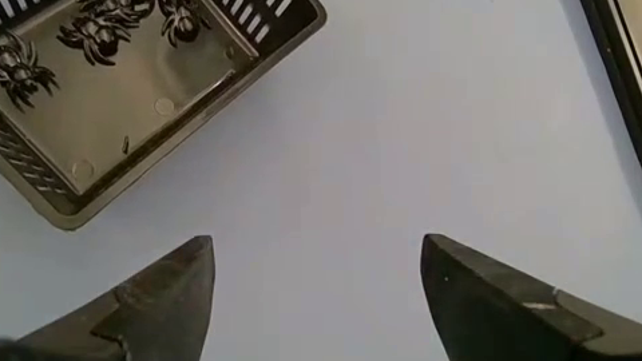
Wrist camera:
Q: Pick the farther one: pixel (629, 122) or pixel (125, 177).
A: pixel (629, 122)
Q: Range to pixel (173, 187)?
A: approximately 219 mm
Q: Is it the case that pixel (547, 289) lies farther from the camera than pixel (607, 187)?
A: no
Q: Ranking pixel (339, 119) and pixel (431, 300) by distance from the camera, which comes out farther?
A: pixel (339, 119)
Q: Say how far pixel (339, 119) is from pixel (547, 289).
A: approximately 202 mm
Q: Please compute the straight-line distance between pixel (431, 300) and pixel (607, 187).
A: approximately 340 mm
